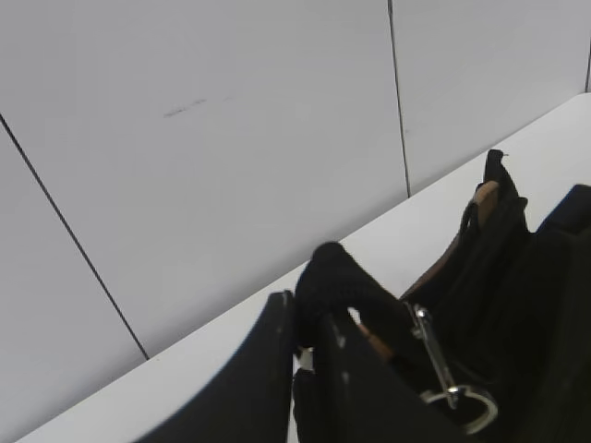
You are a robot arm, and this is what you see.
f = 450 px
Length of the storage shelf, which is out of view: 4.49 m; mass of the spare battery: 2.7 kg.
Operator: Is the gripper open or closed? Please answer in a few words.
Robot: It is not clear from the photo.
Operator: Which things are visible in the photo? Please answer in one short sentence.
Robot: A dark fabric item with a metal clasp and ring, a white surface, a pale panelled wall and a blurry dark shape at the bottom edge are visible.
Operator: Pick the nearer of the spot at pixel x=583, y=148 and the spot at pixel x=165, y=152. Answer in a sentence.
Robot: The spot at pixel x=165, y=152 is closer to the camera.
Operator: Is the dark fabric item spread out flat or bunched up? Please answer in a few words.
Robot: Bunched up.
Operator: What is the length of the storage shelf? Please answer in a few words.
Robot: 4.49 m.
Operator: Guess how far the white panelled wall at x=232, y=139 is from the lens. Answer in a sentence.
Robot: Its depth is about 454 millimeters.
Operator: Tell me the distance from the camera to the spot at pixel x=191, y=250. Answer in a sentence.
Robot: I'd estimate 477 millimeters.
